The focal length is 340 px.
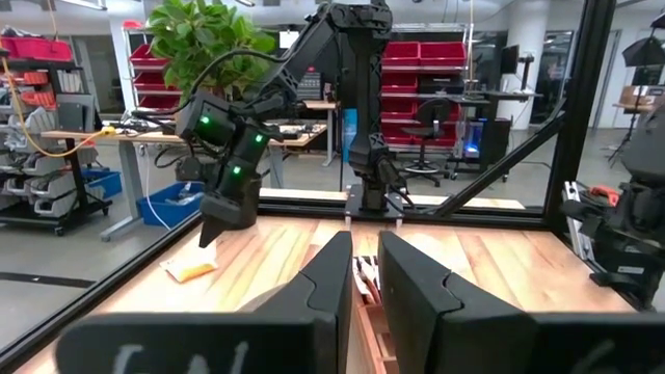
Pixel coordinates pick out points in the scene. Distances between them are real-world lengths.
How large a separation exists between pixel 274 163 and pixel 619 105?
4.665 m

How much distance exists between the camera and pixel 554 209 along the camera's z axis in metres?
0.659

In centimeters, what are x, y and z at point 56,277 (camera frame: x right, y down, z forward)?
(-164.3, 51.9, 196.1)

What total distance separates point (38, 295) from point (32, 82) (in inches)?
54.33

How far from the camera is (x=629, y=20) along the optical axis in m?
4.201

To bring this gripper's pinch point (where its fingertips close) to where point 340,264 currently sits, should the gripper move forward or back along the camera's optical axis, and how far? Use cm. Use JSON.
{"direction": "back", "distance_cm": 3.0}

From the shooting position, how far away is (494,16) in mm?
4284

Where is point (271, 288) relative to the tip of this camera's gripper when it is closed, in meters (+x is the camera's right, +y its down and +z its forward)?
(-0.103, 0.125, 0.384)

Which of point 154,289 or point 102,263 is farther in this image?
point 102,263

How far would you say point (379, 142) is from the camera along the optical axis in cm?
67.4

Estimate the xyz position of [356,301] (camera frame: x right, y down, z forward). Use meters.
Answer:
(0.026, 0.133, 0.400)

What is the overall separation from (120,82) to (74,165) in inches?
118.65

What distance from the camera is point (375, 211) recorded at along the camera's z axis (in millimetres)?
719

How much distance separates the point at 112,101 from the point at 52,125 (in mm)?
3168

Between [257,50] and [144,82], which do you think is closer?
[257,50]

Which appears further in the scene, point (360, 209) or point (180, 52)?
point (360, 209)

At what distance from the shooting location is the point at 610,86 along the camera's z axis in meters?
4.469

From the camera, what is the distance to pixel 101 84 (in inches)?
190.65

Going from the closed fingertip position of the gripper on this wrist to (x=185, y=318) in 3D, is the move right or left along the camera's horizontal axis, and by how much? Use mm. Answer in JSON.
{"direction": "left", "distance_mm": 26}

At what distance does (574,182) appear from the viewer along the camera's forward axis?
63.6 cm

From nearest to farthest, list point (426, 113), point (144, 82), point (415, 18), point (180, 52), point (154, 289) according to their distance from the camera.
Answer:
point (154, 289), point (180, 52), point (426, 113), point (144, 82), point (415, 18)

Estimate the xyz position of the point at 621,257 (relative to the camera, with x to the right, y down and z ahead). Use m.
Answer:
(0.566, 0.133, 0.657)

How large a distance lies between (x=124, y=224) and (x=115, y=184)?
736 millimetres

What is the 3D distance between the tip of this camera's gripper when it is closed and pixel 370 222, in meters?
0.606

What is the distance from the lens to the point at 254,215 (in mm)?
695

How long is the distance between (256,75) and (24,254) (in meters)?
2.580

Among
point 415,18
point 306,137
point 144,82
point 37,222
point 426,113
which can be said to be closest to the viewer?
point 306,137
